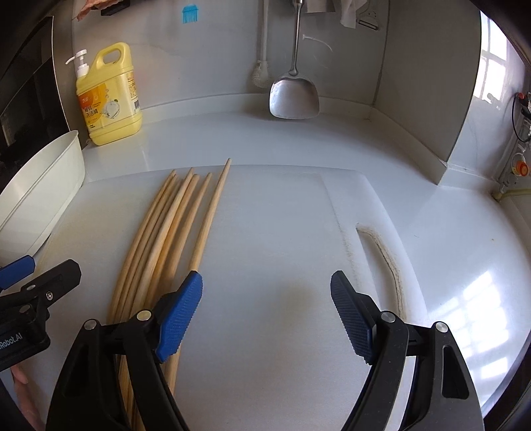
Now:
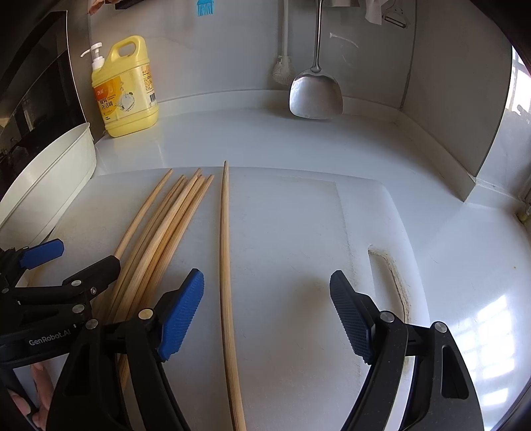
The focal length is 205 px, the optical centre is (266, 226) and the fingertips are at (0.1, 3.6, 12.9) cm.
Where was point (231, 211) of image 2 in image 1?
[226, 208]
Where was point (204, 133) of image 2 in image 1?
[190, 137]
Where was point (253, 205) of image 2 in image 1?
[248, 200]
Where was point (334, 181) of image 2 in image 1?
[319, 172]
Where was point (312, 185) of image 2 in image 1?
[299, 178]
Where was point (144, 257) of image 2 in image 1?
[150, 258]
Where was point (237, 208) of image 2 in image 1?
[233, 203]
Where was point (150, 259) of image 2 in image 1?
[155, 261]
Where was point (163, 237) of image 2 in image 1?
[166, 238]
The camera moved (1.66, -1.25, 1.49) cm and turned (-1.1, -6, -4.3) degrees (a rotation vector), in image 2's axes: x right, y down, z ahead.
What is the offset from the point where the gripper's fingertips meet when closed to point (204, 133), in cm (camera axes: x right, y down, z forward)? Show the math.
Match in image 1: (190, 137)
Lens distortion: too large to triangulate
Depth ~ 28.5 cm
Right of the camera ~ -9.7 cm
Down from the camera ~ -14.5 cm
From the fingertips = (right, down, depth) - fingertips = (-9.7, -14.5, 28.5) - (0.1, 3.6, 12.9) = (-9.8, -18.1, 15.6) cm
Would the fingertips close on that exact spot? no
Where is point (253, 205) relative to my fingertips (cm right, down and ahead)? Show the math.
Match in image 1: (248, 200)
Lens distortion: small
With the camera's turn undone = (248, 200) rotated by (1.1, 6, 4.3) degrees = (272, 196)
Disparity in x = 272 - 253 = 19 px
Pixels from centre = 272 - 266 = 6 px
Depth = (focal length * move right - pixels from centre * move ahead) / disparity = (205 * 1.66 - 6 * 1.49) / 19 = (340.3 - 8.94) / 19 = 331.36 / 19 = 17.4 cm
Right of the camera = (x - centre x) * depth / focal length = (253 - 266) * 17.4 / 205 = -1.1 cm
Down from the camera = (y - centre y) * depth / focal length = (205 - 226) * 17.4 / 205 = -1.8 cm
From the fingertips = (right, down, depth) - fingertips = (-1.1, -1.8, 17.4) - (0.1, 3.6, 12.9) = (-1.2, -5.4, 4.5) cm
Would the fingertips close on that exact spot? no
